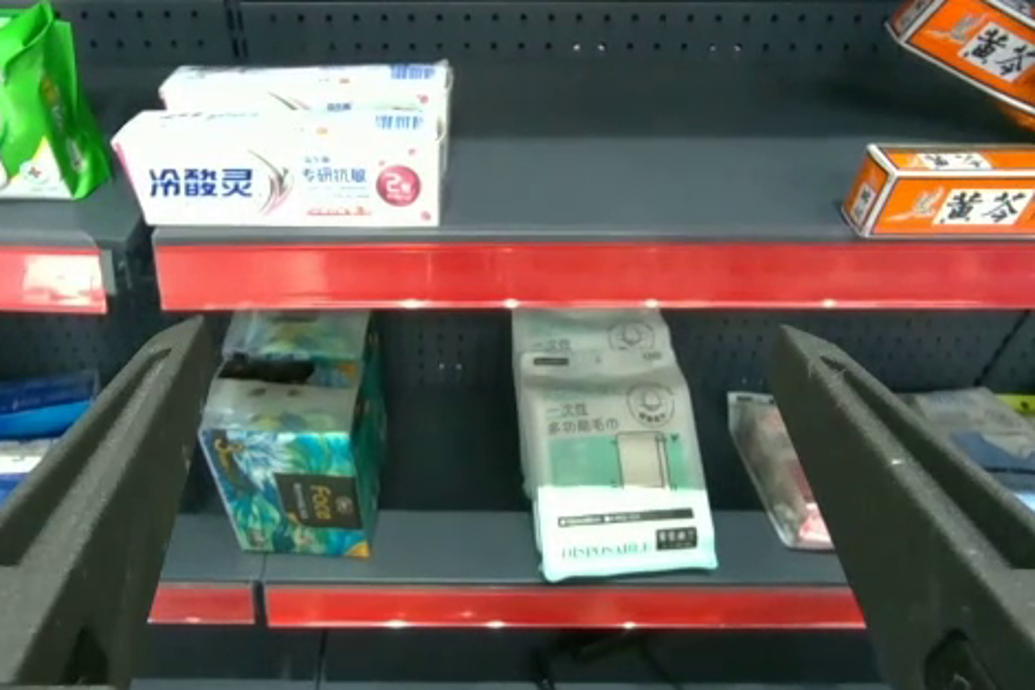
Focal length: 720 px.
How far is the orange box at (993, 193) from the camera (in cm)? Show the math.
True size ≈ 5.3 cm
Endpoints: (993, 146), (993, 236)
Size in pixels = 236 - 146 = 90 px
Distance = focal length · true size / size in pixels = 720 · 5.3 / 90 = 42.4 cm
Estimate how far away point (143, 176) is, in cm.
44.0
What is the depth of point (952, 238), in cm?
43.7
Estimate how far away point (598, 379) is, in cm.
75.4
